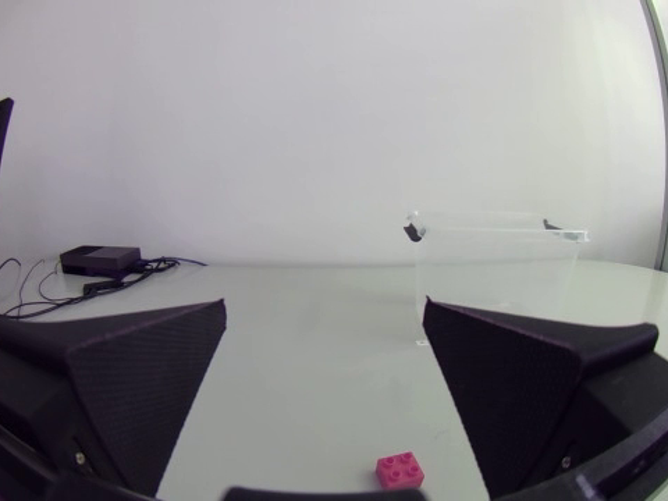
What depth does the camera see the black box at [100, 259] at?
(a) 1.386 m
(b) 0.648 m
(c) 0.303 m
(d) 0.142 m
b

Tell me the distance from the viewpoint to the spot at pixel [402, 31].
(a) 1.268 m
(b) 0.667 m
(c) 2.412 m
b

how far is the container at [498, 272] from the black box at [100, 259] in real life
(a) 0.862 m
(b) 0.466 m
a

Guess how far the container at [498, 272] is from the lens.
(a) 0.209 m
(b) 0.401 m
b

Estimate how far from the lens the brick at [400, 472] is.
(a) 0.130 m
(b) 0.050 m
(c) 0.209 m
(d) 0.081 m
c

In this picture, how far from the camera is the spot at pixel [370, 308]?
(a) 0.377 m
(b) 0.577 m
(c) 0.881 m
b

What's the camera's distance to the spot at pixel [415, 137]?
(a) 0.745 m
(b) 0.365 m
a

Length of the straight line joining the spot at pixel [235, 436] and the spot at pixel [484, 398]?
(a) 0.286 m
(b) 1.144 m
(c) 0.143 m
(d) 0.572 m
a

